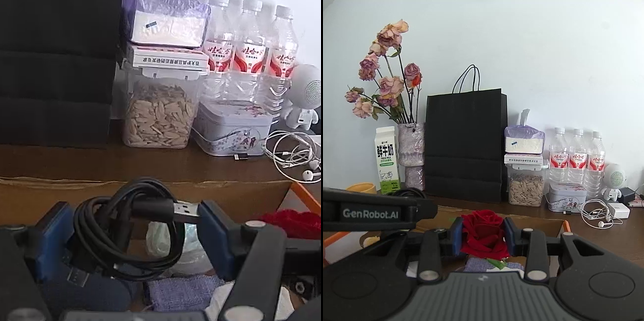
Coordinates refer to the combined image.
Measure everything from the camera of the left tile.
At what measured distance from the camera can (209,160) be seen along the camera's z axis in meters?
0.532

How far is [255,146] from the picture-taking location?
0.559 meters

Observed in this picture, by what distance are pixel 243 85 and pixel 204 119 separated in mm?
105

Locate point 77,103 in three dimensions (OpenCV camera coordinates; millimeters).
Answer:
(-110, -75, 482)

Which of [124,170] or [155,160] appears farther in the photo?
[155,160]

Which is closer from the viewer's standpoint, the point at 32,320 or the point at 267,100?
the point at 32,320

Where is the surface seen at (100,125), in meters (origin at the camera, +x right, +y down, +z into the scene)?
(-0.081, -0.048, 0.501)

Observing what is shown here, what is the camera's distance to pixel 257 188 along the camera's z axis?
1.116 ft

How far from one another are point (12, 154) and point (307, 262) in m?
0.436

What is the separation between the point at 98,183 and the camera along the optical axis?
30.3 centimetres

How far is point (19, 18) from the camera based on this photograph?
0.419 metres

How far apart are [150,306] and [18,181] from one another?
0.477 ft

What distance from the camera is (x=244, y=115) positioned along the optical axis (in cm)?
53.8

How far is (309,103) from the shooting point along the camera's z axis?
64.2cm

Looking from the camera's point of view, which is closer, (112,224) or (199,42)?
(112,224)

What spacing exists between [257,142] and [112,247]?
1.490 feet

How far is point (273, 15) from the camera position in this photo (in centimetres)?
58.4
